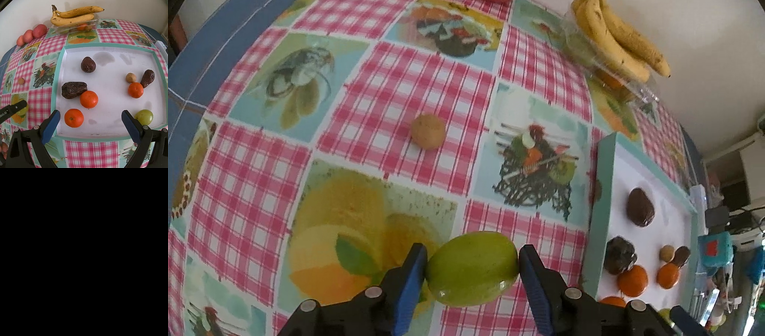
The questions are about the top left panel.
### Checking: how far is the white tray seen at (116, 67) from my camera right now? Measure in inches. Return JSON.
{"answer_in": 7.5}

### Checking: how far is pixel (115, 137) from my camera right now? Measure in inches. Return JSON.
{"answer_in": 5.1}

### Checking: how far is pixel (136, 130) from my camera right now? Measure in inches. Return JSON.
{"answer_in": 2.2}

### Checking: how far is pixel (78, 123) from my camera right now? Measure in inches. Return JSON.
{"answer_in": 5.2}

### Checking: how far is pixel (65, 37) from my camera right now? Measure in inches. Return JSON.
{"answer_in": 10.6}

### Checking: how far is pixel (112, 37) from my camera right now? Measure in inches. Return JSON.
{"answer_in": 9.1}

